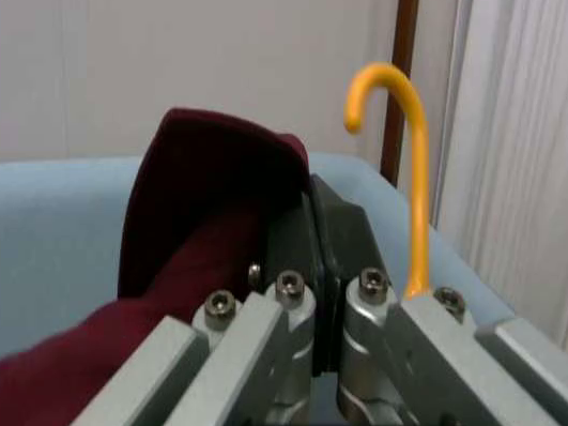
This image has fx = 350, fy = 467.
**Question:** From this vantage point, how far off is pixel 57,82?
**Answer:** about 572 mm

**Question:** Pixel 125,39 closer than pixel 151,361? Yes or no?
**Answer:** no

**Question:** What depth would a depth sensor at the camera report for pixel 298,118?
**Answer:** about 869 mm

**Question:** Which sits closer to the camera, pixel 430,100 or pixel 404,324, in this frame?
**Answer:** pixel 404,324

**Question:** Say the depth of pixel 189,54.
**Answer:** about 686 mm

